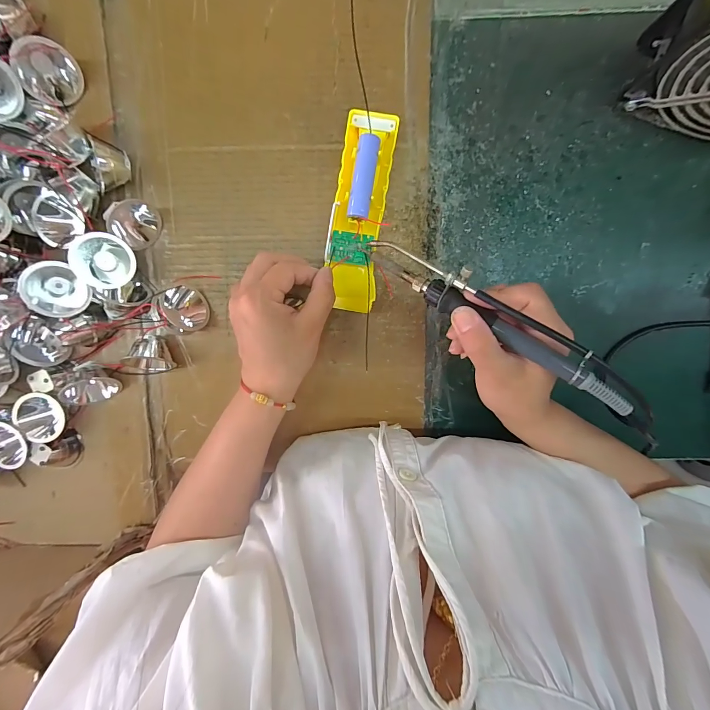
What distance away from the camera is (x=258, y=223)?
31.2 centimetres

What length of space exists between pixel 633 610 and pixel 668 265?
28.2cm

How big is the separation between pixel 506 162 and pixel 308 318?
0.726ft

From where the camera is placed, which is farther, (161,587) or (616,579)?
(161,587)

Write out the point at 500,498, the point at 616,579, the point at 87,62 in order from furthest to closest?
the point at 87,62 → the point at 500,498 → the point at 616,579

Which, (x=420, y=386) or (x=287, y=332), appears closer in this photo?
(x=287, y=332)

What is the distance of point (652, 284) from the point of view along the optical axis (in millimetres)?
309

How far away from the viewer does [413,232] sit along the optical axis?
1.018ft

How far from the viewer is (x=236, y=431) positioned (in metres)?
0.264

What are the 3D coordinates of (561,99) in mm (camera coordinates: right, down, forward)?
(172, -212, 289)

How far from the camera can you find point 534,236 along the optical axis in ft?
1.025

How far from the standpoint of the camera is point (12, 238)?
0.282 m

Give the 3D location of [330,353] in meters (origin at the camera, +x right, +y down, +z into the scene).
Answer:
(-0.023, -0.002, 0.328)

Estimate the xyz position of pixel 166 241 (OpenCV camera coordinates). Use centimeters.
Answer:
(-17.1, -10.3, 31.4)

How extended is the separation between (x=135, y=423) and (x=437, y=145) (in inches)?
14.58

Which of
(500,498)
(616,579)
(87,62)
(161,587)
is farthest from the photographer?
(87,62)

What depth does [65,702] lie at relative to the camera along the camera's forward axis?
0.192 m

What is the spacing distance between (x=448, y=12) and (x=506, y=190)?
146mm

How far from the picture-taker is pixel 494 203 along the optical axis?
309 millimetres

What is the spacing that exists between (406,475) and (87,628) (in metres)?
0.223

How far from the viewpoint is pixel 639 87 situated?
261 mm

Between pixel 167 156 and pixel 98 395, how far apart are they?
0.223 m

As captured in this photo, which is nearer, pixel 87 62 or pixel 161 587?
pixel 161 587
